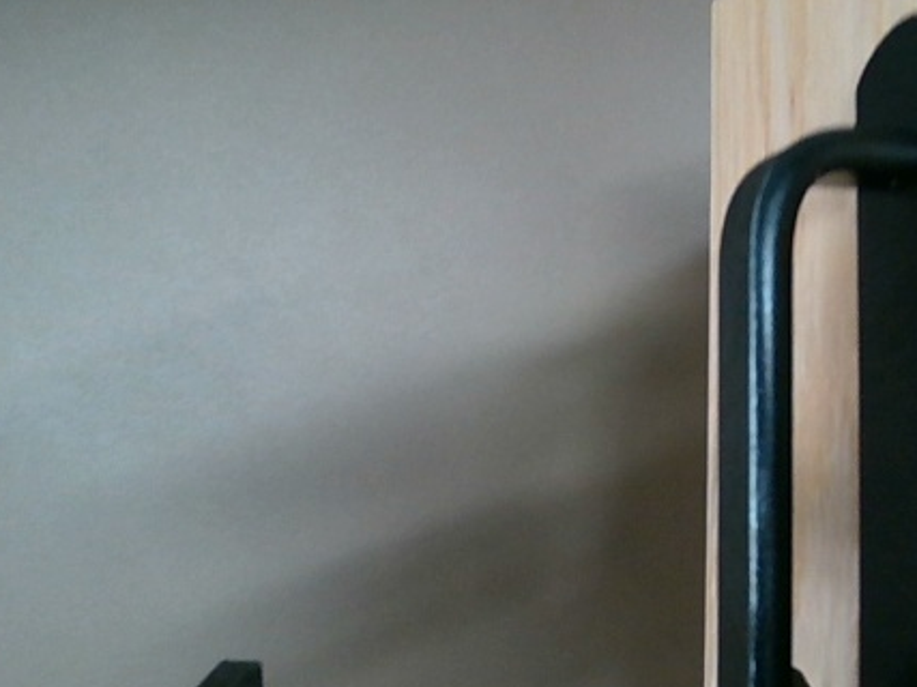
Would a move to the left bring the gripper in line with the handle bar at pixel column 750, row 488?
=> no
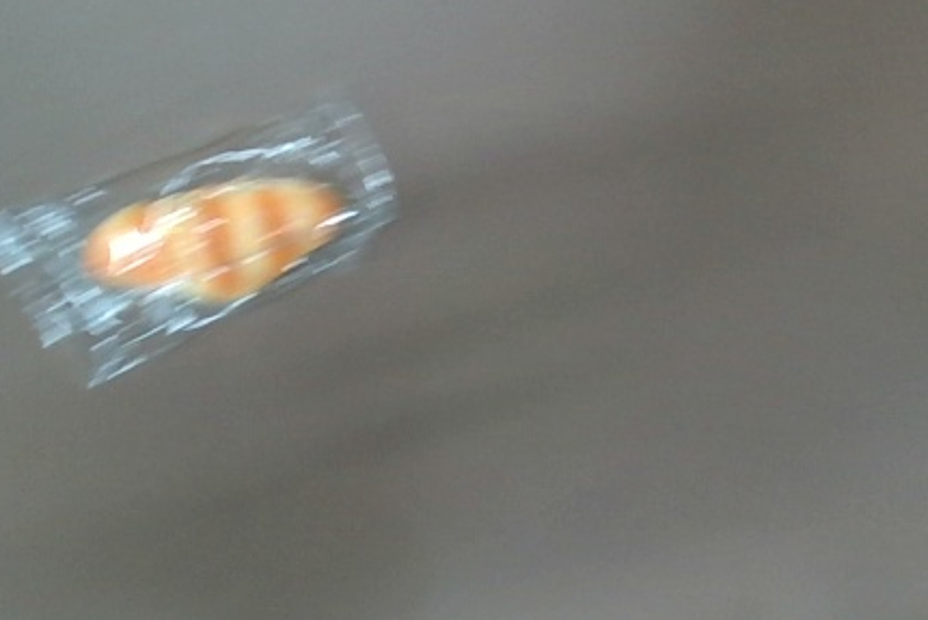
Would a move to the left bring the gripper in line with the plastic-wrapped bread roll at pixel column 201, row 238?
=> yes
